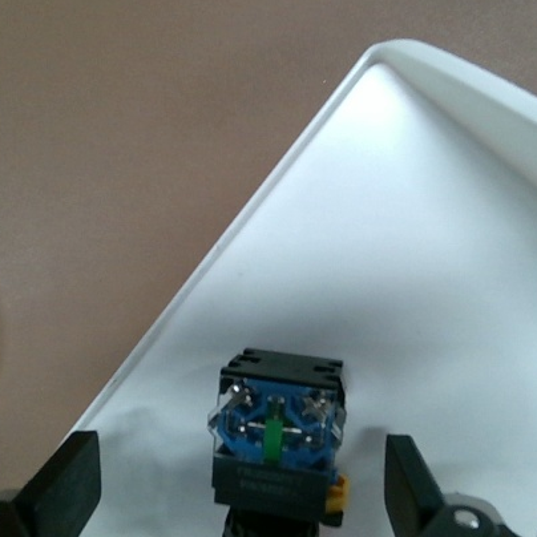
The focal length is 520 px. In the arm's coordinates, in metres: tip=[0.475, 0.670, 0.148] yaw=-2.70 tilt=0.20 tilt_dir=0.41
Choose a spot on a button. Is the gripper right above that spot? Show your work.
Button: pixel (275, 453)
Spot straight below the gripper: (247, 449)
Gap right in the picture ≈ 0.013 m
Gap up in the picture ≈ 0.009 m
Picture right, in the arm's axes = (cos(yaw), sin(yaw)) = (cos(-2.70), sin(-2.70)) = (-0.904, -0.427)
Picture up, in the arm's axes = (-sin(yaw), cos(yaw)) = (0.427, -0.904)
Move = gap right × picture right + gap up × picture up = 0.013 × (-0.904, -0.427) + 0.009 × (0.427, -0.904) = (-0.008, -0.014) m
New position = tip + move = (0.475, 0.670) + (-0.008, -0.014) = (0.467, 0.656) m
Distance to move = √((-0.008)² + (-0.014)²) = 0.016 m
Lined up (within 0.02 m)? 0.016 < 0.02, so yes
